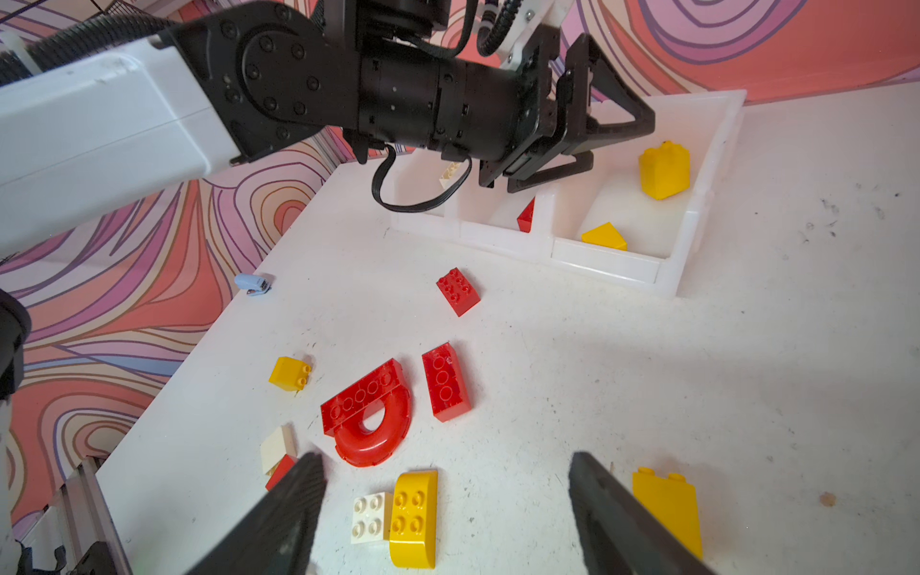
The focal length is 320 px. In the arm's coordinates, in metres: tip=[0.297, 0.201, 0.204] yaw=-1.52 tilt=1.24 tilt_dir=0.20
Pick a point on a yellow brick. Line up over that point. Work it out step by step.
Yellow brick: at (414, 518)
Spot straight below the gripper: (551, 550)
Error right in the picture ≈ -0.100 m
Error up in the picture ≈ 0.020 m
Picture right, in the arm's axes = (cos(yaw), sin(yaw)) = (cos(-1.52), sin(-1.52)) = (0.051, -0.999)
Picture up, in the arm's axes = (-sin(yaw), cos(yaw)) = (0.999, 0.051)
Move = error right · picture right + error up · picture up = -0.100 · (0.051, -0.999) + 0.020 · (0.999, 0.051) = (0.015, 0.101) m
New position = tip + move = (0.297, 0.201) + (0.015, 0.101) = (0.312, 0.302) m
Length of the move = √(0.015² + 0.101²) = 0.102 m
Lined up to begin with (within 0.02 m)? 0.102 ≥ 0.02, so no
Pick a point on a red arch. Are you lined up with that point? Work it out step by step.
Red arch: at (371, 422)
Spot straight below the gripper: (551, 550)
Error right in the picture ≈ -0.169 m
Error up in the picture ≈ 0.108 m
Picture right, in the arm's axes = (cos(yaw), sin(yaw)) = (cos(-1.52), sin(-1.52)) = (0.051, -0.999)
Picture up, in the arm's axes = (-sin(yaw), cos(yaw)) = (0.999, 0.051)
Move = error right · picture right + error up · picture up = -0.169 · (0.051, -0.999) + 0.108 · (0.999, 0.051) = (0.099, 0.174) m
New position = tip + move = (0.297, 0.201) + (0.099, 0.174) = (0.396, 0.375) m
Length of the move = √(0.099² + 0.174²) = 0.200 m
Lined up (within 0.02 m)? 0.200 ≥ 0.02, so no
